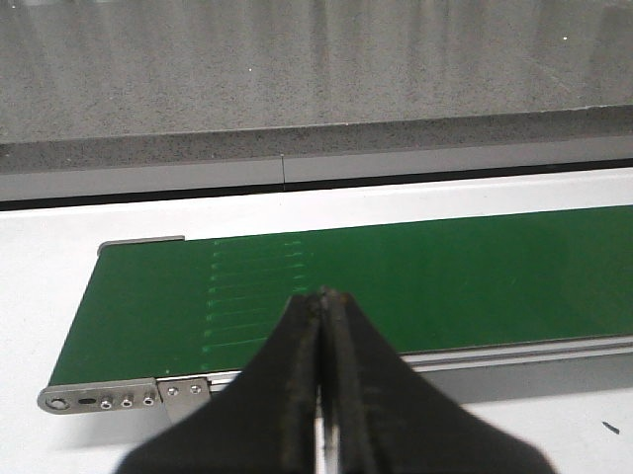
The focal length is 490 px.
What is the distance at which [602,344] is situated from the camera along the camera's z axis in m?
0.36

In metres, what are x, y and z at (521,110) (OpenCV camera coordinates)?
(0.249, -0.131, 0.599)

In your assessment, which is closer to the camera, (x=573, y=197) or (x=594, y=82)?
(x=573, y=197)

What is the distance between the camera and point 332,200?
2.055 feet

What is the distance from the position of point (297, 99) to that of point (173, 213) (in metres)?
0.22

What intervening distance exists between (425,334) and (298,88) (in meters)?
0.42

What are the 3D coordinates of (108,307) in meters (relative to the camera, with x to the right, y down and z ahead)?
(-0.169, 0.073, 0.396)

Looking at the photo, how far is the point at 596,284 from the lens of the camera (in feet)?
1.30

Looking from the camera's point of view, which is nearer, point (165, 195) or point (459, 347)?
point (459, 347)

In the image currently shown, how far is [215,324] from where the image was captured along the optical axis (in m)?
0.38

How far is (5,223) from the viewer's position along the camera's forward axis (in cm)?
59.7

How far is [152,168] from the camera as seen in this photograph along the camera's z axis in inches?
23.90

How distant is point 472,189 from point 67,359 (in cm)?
49.6

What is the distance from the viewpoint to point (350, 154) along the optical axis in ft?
2.03

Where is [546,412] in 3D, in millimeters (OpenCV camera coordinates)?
(181, 155, 389)

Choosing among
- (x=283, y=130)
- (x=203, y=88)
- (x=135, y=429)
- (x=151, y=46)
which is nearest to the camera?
(x=135, y=429)

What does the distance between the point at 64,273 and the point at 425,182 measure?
1.474 ft

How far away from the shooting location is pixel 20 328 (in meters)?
0.47

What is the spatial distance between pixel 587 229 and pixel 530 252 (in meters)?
0.07

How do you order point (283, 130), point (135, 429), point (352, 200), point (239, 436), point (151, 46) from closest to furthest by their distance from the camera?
point (239, 436) < point (135, 429) < point (283, 130) < point (352, 200) < point (151, 46)

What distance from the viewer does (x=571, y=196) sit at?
616 millimetres

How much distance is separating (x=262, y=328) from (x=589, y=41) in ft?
2.37
